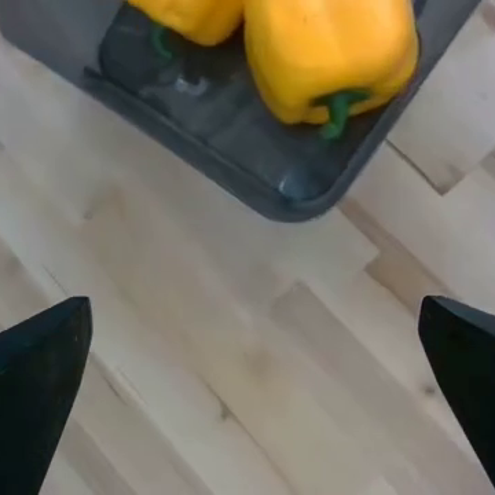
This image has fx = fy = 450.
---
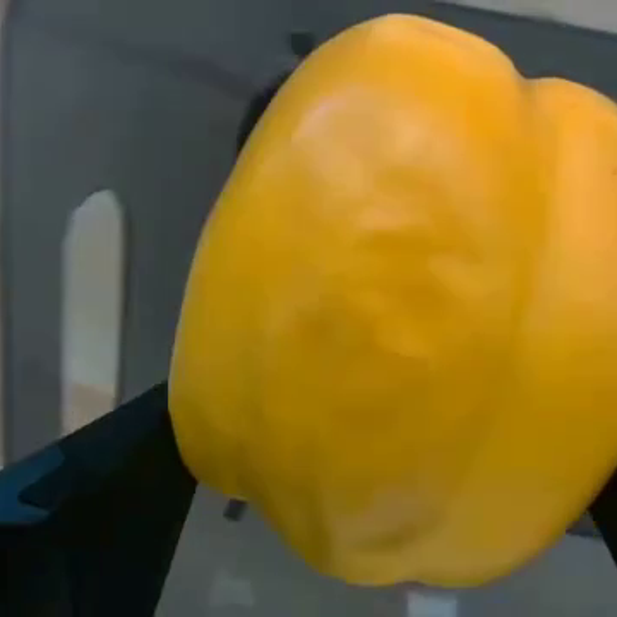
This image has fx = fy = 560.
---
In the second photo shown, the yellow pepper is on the right.
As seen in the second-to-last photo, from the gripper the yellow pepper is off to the right.
